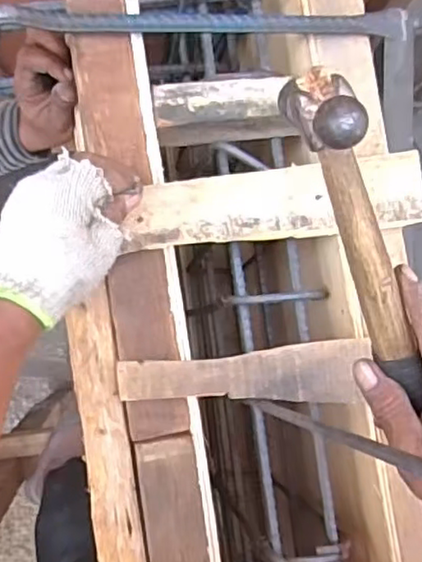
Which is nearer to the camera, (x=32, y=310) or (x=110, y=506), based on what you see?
(x=32, y=310)

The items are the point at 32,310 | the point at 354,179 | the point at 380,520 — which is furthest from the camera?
the point at 380,520

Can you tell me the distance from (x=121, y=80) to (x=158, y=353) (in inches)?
9.49

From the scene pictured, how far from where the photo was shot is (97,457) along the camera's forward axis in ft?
1.737

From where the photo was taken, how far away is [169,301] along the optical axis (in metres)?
0.549

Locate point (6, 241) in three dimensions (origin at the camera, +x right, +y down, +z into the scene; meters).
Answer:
(-0.148, -0.028, 0.463)

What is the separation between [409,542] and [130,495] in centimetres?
25.6

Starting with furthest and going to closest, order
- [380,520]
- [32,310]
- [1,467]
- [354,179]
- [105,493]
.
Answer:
[1,467] → [380,520] → [105,493] → [32,310] → [354,179]

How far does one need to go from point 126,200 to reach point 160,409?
0.582 ft

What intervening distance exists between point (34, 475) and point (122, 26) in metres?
0.831

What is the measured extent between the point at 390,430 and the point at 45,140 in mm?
460

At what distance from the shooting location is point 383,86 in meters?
2.026

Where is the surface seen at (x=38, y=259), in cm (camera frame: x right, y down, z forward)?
(-12.0, -1.5, 44.5)

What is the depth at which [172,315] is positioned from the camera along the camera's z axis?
54.8 cm

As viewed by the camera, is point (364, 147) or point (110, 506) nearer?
point (110, 506)

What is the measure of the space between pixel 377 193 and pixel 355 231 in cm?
24.5

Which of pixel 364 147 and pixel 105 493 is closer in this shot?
pixel 105 493

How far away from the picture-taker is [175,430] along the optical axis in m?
0.537

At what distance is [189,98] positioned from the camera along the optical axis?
1.866ft

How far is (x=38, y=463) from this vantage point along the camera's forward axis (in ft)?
3.673

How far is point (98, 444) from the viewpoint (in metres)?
0.530

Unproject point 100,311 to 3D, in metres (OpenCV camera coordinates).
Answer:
(-0.093, 0.026, 0.536)

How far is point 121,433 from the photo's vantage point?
53.1 centimetres
